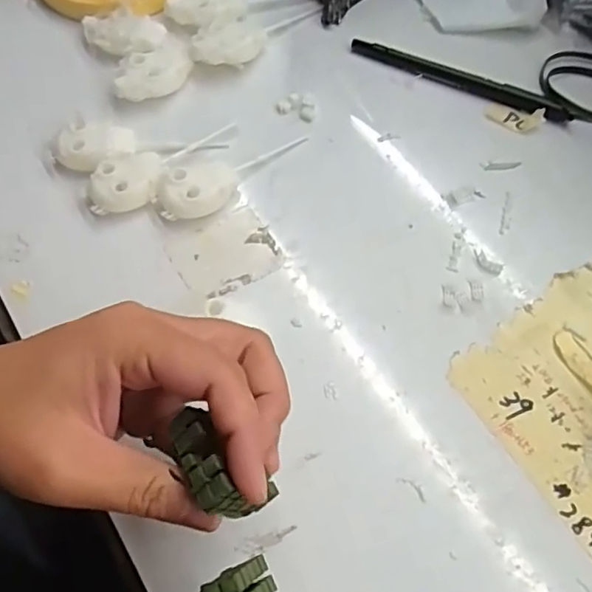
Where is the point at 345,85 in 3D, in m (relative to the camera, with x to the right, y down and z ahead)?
(0.032, -0.135, 0.378)

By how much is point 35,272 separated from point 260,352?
160 mm

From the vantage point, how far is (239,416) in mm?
190

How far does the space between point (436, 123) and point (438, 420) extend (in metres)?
0.185

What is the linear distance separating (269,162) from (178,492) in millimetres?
209

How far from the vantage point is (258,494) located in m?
0.189

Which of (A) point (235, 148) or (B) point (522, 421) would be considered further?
(A) point (235, 148)

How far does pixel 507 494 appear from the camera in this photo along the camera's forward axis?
270mm

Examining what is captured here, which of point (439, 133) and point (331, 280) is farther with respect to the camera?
point (439, 133)

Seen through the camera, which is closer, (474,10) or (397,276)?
(397,276)

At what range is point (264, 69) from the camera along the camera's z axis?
0.382 m

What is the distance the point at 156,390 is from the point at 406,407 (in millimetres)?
122

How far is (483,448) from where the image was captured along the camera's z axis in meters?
0.279

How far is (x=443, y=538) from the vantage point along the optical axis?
0.856 ft

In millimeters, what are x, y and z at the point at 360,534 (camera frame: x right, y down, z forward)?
(29, 106, 262)

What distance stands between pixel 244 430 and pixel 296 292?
0.429 feet

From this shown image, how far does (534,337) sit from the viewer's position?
0.304m

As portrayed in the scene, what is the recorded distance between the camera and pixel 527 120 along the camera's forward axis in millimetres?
363

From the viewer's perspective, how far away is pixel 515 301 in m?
0.312

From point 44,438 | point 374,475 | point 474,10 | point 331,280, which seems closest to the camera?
point 44,438

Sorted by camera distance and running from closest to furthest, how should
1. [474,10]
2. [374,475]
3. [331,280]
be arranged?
[374,475], [331,280], [474,10]

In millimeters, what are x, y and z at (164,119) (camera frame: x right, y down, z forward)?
(-79, -107, 357)

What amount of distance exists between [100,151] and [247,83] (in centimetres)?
10.7
